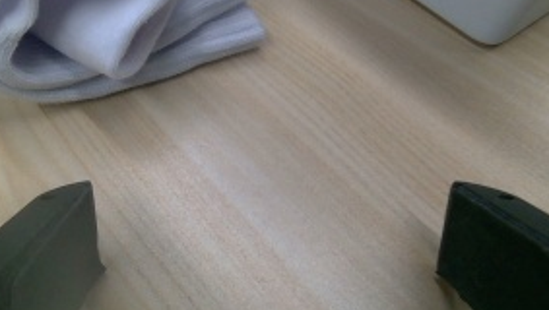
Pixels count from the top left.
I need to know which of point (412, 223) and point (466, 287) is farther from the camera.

point (412, 223)

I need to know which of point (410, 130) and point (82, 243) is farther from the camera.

point (410, 130)

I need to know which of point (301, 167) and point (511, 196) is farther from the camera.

point (301, 167)

